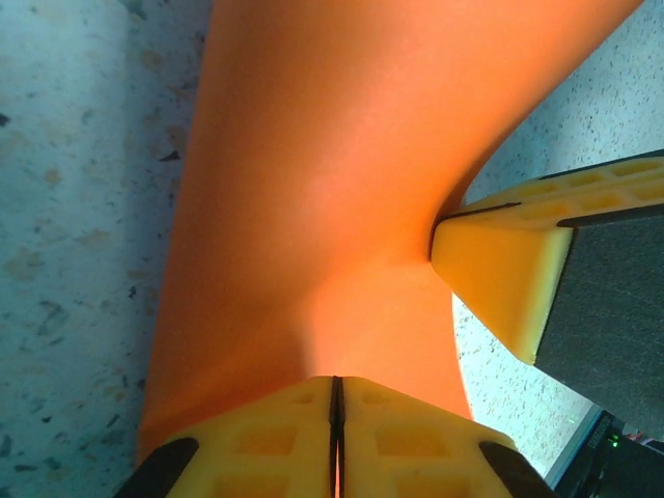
Operator: what depth is the surface at x=515, y=275 at
A) 9.3 centimetres B) 5.0 centimetres
Robot: A
Operator: Say how far the surface at x=515, y=275 is from the surface at x=169, y=269.
A) 4.3 centimetres B) 7.4 centimetres
Robot: B
Operator: Next: the surface at x=169, y=269 or the surface at x=545, y=336, which is closer to the camera?
A) the surface at x=545, y=336 B) the surface at x=169, y=269
Robot: B
Operator: Find the distance between the surface at x=545, y=336 and the surface at x=317, y=230.
A) 5.8 centimetres B) 3.4 centimetres C) 9.9 centimetres D) 17.0 centimetres
Robot: A
Operator: how far away is the surface at x=229, y=339 from the camera in this shot
A) 7.6 centimetres B) 14.7 centimetres C) 3.9 centimetres D) 2.0 centimetres
Robot: A
Operator: What is the distance between the camera and the surface at x=317, y=230?
A) 8.3 centimetres B) 15.2 centimetres
Robot: A
Operator: Roughly how much farther back than the surface at x=636, y=317 is the surface at x=595, y=430?
A) 71.2 centimetres B) 29.5 centimetres C) 45.8 centimetres D) 110.5 centimetres
Robot: B
